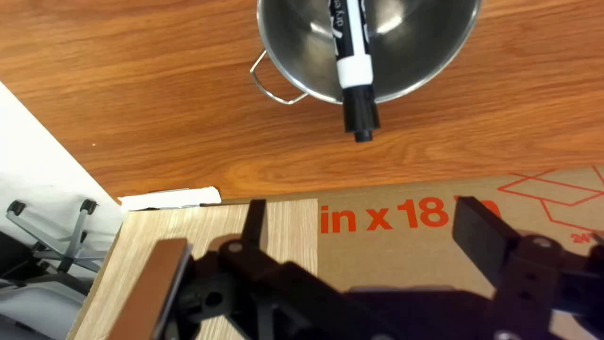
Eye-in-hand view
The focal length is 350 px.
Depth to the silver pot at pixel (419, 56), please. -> 19.1 cm
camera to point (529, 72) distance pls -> 23.6 cm
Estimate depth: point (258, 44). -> 23.4 cm
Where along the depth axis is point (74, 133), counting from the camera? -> 30.6 cm
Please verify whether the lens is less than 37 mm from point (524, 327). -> No
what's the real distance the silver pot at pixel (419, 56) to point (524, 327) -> 15.4 cm
